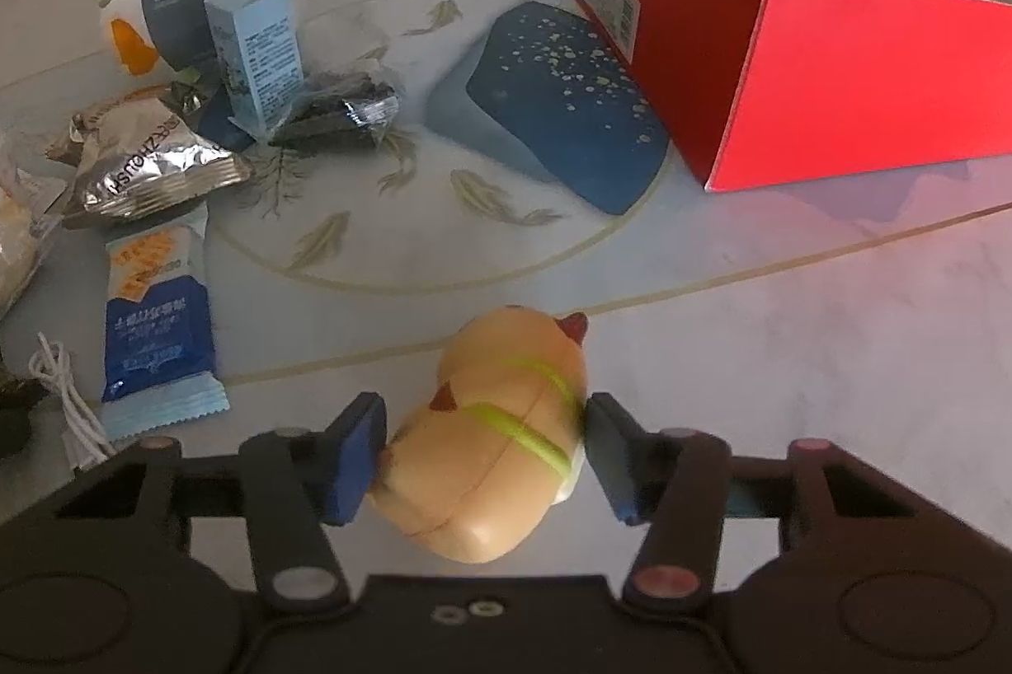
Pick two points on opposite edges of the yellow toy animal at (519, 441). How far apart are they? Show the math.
Real size ≈ 3.8 cm
Endpoints: (435, 390), (577, 476)
Size in the image = √((577 - 435)² + (476 - 390)²) = 166 px
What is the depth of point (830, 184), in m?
0.26
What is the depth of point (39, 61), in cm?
36.6
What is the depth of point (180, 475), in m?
0.08
